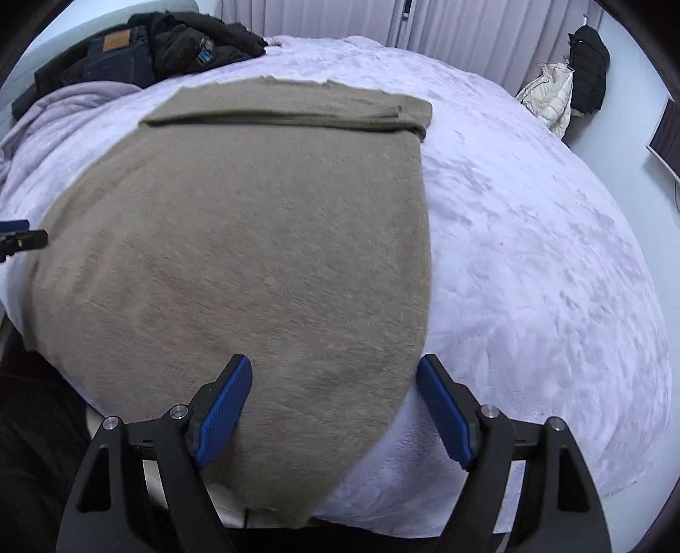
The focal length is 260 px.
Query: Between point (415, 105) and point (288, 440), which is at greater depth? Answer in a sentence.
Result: Point (415, 105) is the farther one.
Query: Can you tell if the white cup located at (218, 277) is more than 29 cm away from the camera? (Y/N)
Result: I don't see any white cup in this image.
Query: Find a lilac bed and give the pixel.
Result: (531, 255)
